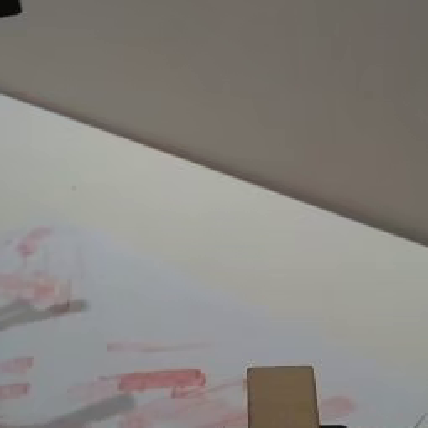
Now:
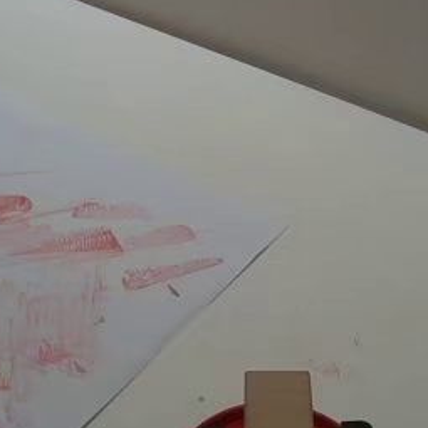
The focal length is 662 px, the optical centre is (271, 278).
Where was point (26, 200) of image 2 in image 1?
[200, 374]
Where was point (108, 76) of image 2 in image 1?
[254, 247]
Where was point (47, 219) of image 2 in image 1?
[221, 392]
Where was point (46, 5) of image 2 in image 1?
[191, 178]
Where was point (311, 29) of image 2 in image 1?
out of view
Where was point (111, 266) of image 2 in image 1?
out of view
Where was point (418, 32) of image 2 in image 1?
out of view
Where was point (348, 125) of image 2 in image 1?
out of view
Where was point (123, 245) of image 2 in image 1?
hidden
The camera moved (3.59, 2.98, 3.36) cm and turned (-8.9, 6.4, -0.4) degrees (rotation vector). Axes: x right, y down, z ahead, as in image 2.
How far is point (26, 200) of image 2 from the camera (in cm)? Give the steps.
Same point in image 1: (200, 374)
Lens distortion: small
With the camera's turn undone = (200, 374) rotated by (8.9, -6.4, 0.4) degrees = (125, 270)
Shift in x = 125 - 26 = 99 px
Pixels from centre = 125 - 271 = -146 px
Depth = (focal length * move right - pixels from centre * move ahead) / shift = (662 * 3.59 - (-146) * 3.36) / 99 = (2376.58 - (-490.56)) / 99 = 2867.14 / 99 = 29.0 cm
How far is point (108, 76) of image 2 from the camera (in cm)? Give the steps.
Same point in image 1: (254, 247)
Lens distortion: small
With the camera's turn undone = (254, 247) rotated by (8.9, -6.4, 0.4) degrees = (179, 141)
Shift in x = 179 - 108 = 71 px
Pixels from centre = 179 - 271 = -92 px
Depth = (focal length * move right - pixels from centre * move ahead) / shift = (662 * 3.59 - (-92) * 3.36) / 71 = (2376.58 - (-309.12)) / 71 = 2685.7 / 71 = 37.8 cm
